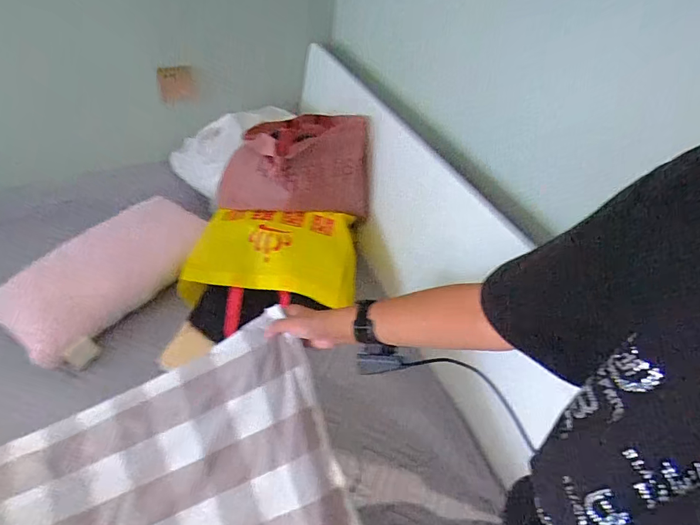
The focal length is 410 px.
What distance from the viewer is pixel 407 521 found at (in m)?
0.72

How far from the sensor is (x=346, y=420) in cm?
79.6

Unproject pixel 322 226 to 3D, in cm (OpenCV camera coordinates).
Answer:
(-6.3, -8.3, 94.7)

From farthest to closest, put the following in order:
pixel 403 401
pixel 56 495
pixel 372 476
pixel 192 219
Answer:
1. pixel 192 219
2. pixel 403 401
3. pixel 372 476
4. pixel 56 495

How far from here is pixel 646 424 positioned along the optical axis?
29.5 cm

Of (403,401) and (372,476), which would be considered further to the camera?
(403,401)

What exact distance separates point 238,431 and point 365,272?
1.725ft

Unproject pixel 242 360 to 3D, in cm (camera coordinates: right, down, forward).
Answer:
(-17.0, 15.4, 64.7)

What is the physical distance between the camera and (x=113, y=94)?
3.870 ft

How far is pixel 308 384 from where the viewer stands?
63.4 cm

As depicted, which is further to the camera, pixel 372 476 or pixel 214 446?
pixel 372 476

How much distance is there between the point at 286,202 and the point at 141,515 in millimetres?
639

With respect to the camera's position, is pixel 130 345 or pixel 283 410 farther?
pixel 130 345

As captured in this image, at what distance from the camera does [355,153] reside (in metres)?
0.92

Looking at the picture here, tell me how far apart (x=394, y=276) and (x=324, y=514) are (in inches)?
22.26

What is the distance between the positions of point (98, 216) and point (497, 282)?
51.42 inches

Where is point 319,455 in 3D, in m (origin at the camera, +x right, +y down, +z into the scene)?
(-0.045, 0.282, 0.603)

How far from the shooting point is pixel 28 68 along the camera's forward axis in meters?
1.13

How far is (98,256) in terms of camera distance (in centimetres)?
87.8

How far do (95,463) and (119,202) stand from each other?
34.86 inches

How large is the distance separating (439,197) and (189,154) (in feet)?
2.29

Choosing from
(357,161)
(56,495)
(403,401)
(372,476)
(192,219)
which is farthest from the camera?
(192,219)

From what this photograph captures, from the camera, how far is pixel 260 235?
0.91 m
